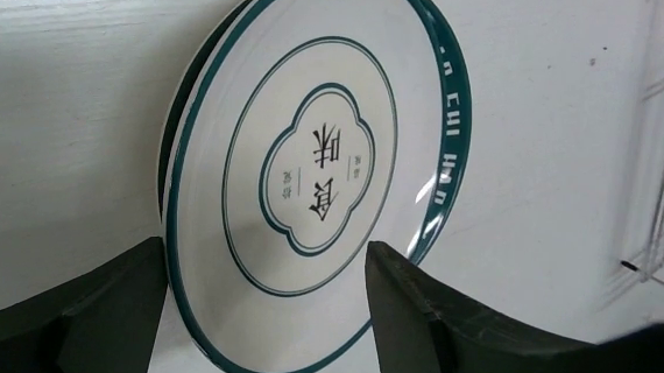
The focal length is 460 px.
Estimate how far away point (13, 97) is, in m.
0.154
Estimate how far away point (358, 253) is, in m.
0.240
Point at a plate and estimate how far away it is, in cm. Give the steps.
Position in the image: (320, 145)
Edge pixels: (183, 317), (430, 2)
Apparent size = √((430 − 183)² + (317 − 2)²) = 400 px
True size ≈ 17.3 cm
Distance = focal length × true size ÷ apparent size = 460 × 17.3 ÷ 400 = 19.9 cm
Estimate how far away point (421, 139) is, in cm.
24.1
